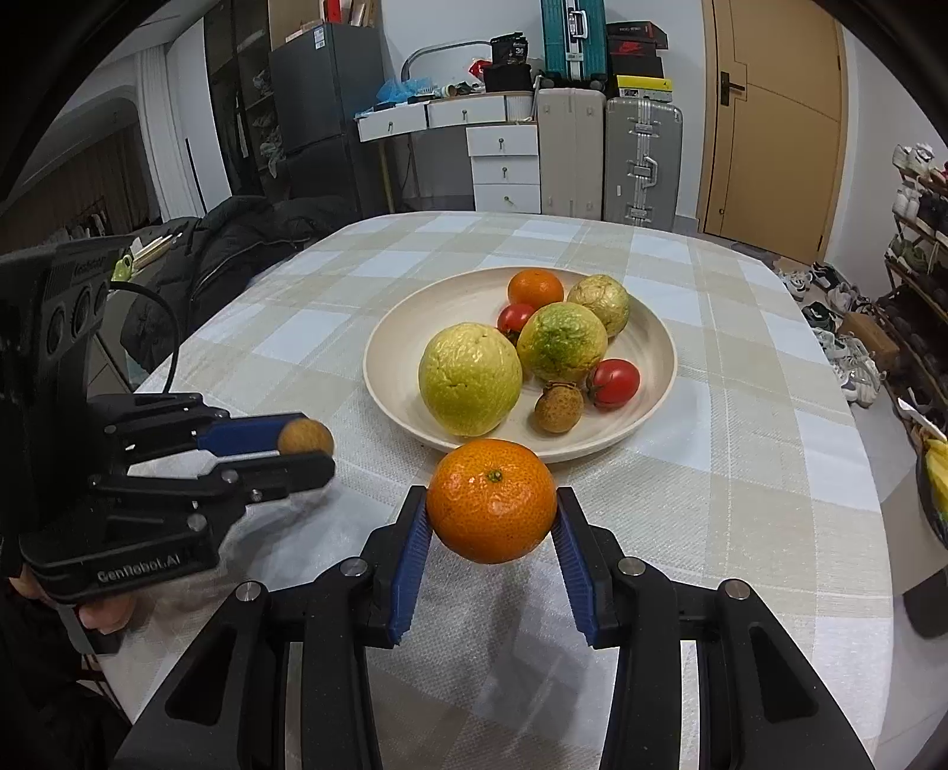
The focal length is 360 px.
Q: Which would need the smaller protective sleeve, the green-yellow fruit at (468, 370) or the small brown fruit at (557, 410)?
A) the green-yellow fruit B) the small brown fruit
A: B) the small brown fruit
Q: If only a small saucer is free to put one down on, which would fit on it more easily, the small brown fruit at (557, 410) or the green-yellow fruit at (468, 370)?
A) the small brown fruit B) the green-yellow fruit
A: A) the small brown fruit
